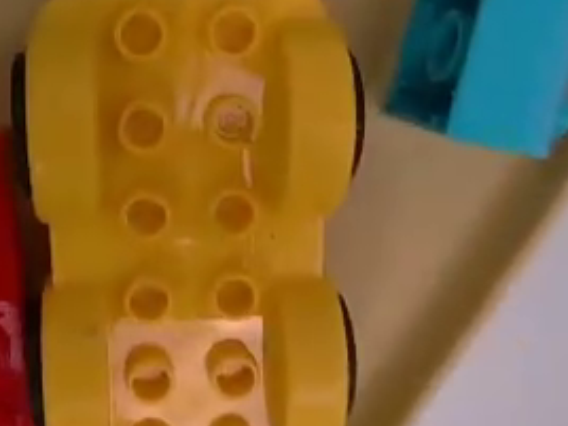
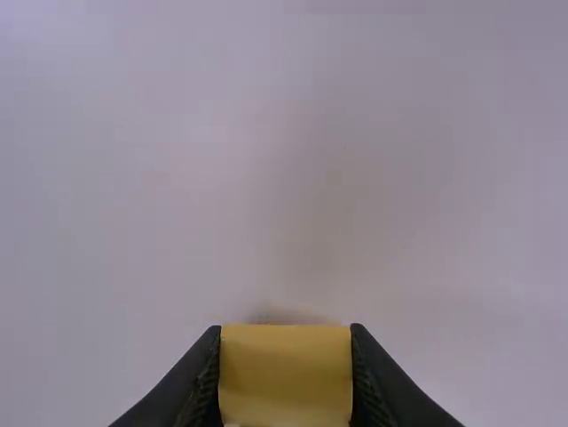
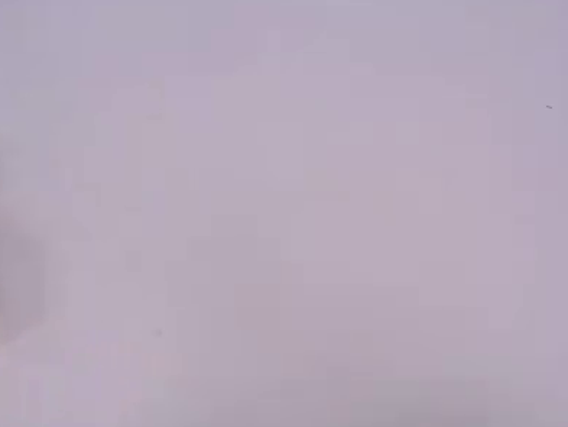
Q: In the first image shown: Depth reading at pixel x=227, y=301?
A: 15.7 cm
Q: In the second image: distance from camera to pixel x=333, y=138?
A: 14.5 cm
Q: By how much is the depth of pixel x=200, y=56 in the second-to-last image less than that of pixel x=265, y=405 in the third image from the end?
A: 2.2 cm
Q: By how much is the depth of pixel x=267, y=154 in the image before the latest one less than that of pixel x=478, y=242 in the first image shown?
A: 3.8 cm
